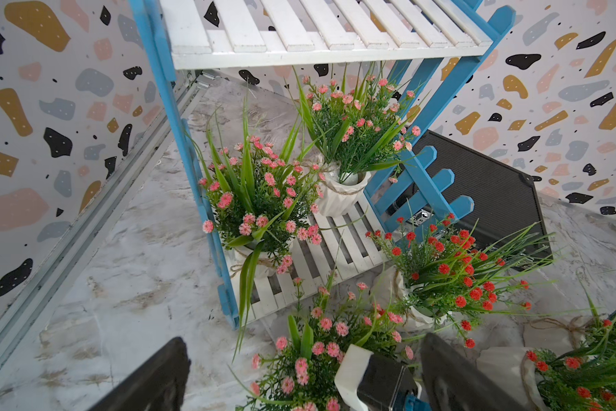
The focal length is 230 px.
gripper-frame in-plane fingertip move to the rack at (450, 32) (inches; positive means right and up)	[+4.8, +5.1]
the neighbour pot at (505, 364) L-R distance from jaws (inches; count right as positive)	+11.3
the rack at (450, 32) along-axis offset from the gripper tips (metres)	0.177
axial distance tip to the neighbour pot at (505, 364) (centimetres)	14.1
